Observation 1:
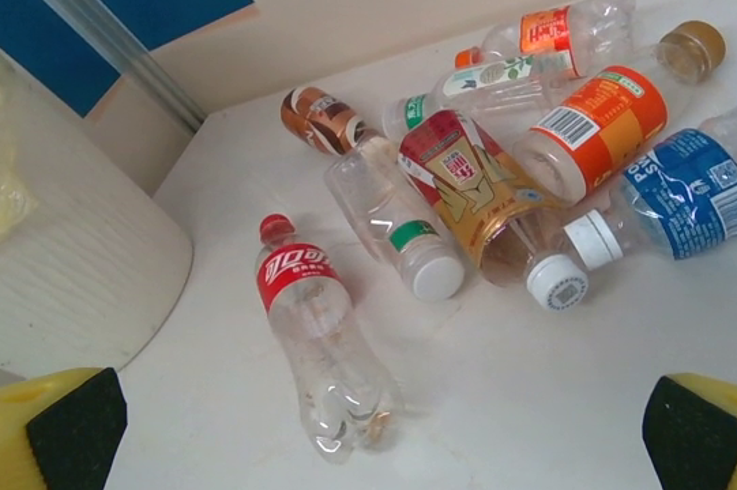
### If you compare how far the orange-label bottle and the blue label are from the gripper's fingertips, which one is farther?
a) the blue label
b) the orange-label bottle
b

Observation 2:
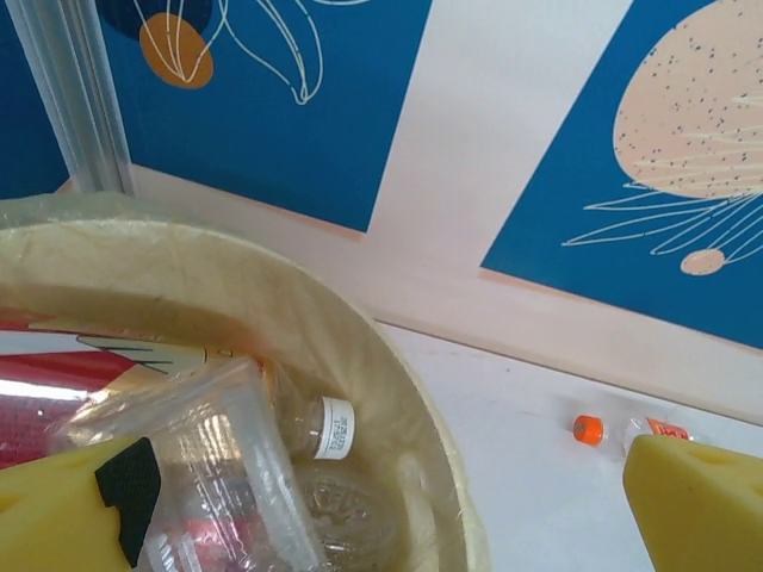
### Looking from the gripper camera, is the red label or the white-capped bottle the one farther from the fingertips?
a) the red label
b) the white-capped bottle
a

